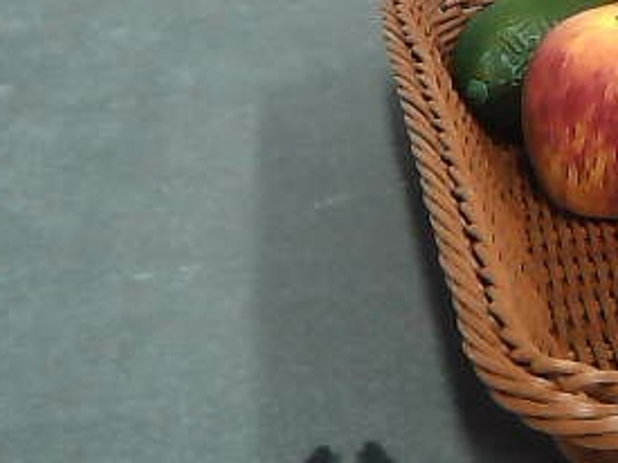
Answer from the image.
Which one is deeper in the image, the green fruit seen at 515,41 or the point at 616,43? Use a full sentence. Comparing how far the point at 616,43 and the green fruit seen at 515,41 are from the camera, the farther is the green fruit seen at 515,41.
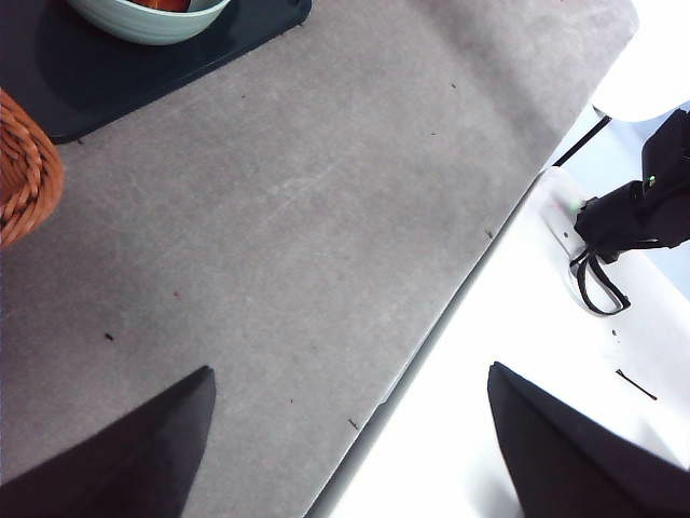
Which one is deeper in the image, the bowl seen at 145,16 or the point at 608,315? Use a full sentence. Comparing how far the point at 608,315 and the bowl seen at 145,16 are from the camera, the farther is the point at 608,315.
